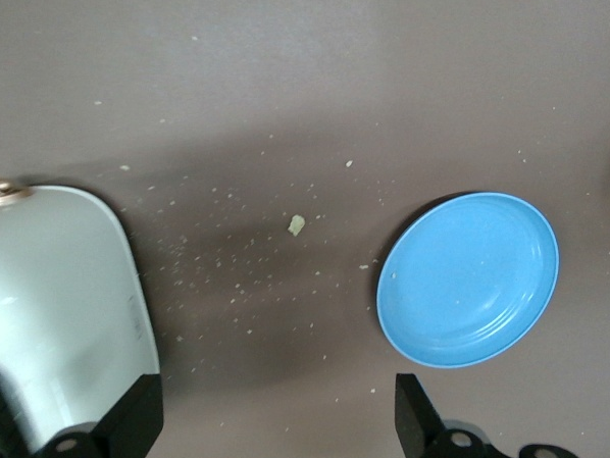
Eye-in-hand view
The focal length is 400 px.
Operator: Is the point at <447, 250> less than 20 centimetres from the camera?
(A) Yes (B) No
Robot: B
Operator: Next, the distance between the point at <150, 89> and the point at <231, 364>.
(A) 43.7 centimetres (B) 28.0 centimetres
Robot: B
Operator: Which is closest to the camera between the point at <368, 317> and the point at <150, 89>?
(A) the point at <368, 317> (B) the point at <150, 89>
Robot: B
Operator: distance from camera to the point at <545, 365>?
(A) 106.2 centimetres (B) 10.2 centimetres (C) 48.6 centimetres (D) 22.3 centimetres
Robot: C
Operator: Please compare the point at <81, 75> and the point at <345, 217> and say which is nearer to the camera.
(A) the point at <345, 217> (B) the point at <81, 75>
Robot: B
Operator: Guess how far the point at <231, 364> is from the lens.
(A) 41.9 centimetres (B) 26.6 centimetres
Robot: A
